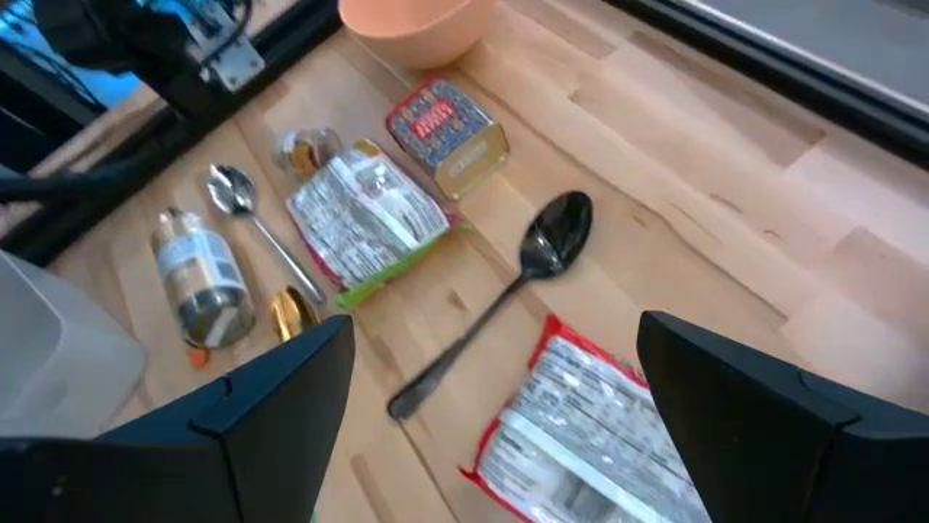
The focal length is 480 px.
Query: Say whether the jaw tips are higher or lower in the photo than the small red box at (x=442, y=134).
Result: Lower
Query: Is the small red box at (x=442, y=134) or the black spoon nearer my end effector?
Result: The black spoon
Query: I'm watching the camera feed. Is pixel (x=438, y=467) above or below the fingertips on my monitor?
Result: Below
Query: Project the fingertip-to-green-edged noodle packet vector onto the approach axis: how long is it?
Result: 259 mm
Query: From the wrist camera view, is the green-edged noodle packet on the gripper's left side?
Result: Yes
